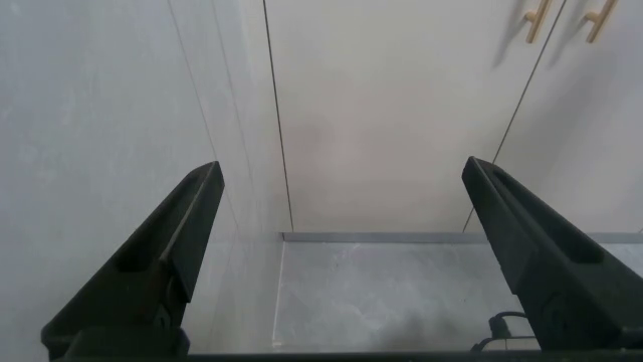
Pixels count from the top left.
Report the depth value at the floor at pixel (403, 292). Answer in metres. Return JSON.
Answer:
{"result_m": 0.768}
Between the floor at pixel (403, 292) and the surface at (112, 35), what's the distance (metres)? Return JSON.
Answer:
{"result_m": 0.745}
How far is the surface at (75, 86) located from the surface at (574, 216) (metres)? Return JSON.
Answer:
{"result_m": 0.973}
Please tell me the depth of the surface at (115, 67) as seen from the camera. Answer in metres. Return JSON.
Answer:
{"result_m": 0.181}
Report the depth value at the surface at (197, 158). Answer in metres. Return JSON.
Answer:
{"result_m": 0.294}
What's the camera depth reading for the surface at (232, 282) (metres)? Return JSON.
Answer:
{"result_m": 0.413}
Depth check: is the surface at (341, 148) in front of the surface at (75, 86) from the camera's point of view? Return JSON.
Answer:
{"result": false}
